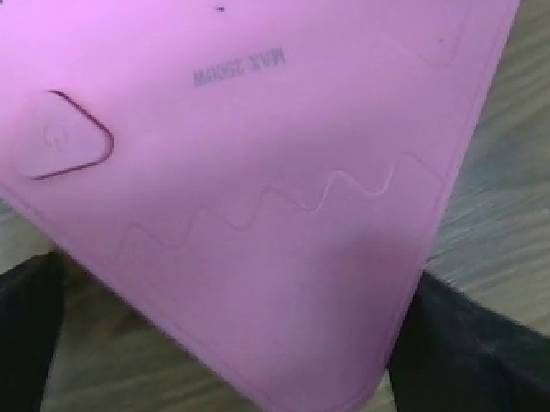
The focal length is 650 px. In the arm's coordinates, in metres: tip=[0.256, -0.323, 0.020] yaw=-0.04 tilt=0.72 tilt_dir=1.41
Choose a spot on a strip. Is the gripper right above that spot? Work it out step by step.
Strip: pixel (208, 73)
Going straight down, the gripper lands at: (218, 267)
Gap right in the image ≈ -0.004 m
Gap up in the image ≈ 0.044 m
Image right, in the arm's axes = (cos(yaw), sin(yaw)) = (cos(-0.04), sin(-0.04)) = (0.999, -0.040)
Image up, in the arm's axes = (-sin(yaw), cos(yaw)) = (0.040, 0.999)
Move = gap right × image right + gap up × image up = -0.004 × (0.999, -0.040) + 0.044 × (0.040, 0.999) = (-0.002, 0.044) m
Target = tip + move = (0.256, -0.323) + (-0.002, 0.044) = (0.254, -0.279) m
Length of the move = √((-0.002)² + 0.044²) = 0.044 m
Lined up (within 0.02 m)? 0.044 ≥ 0.02, so no
